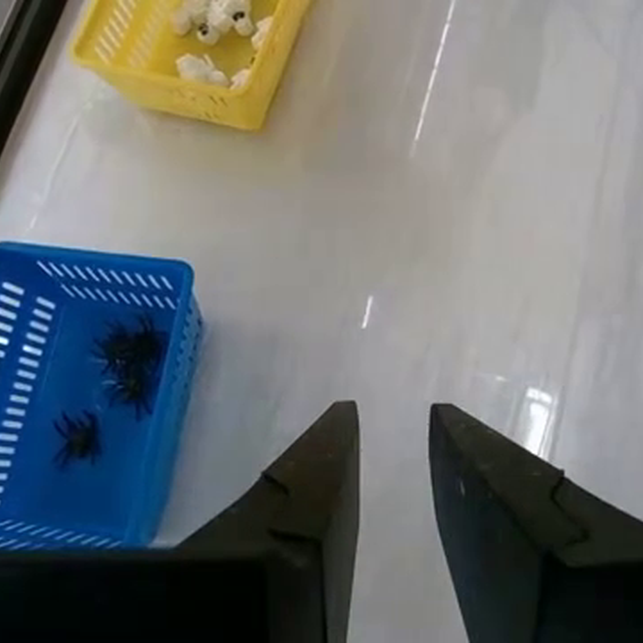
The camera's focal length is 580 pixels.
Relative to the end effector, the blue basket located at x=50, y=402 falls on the left.
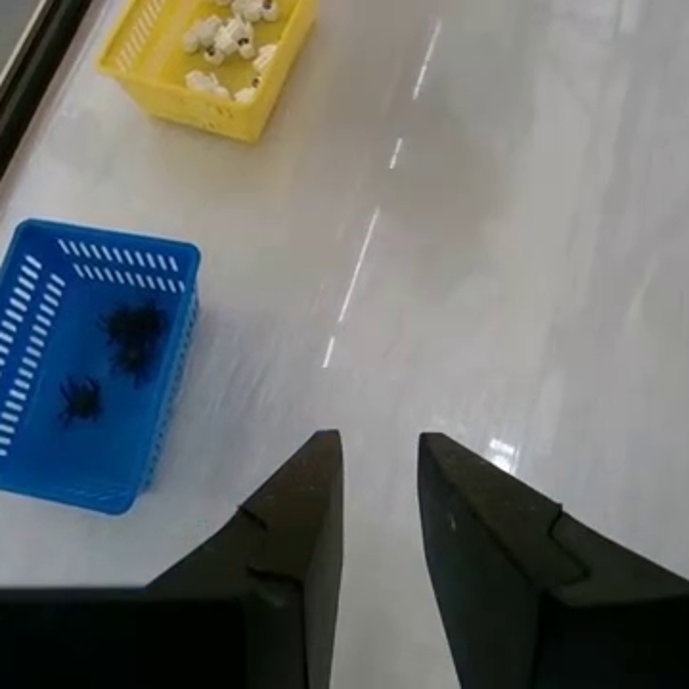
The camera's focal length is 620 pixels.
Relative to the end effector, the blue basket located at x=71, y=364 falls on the left.
